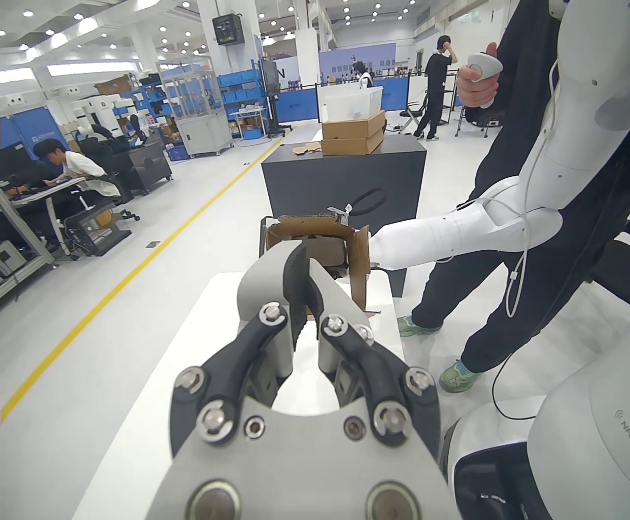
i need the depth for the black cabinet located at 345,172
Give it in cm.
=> About 104.5 centimeters.
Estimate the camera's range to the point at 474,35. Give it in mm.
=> About 4796 millimeters.
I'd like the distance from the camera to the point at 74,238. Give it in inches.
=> About 88.3 inches.
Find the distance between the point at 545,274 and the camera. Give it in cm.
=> About 58.5 centimeters.
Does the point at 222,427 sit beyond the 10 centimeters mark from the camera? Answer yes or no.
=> No.
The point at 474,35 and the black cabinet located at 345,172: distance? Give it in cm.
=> About 706.3 centimeters.
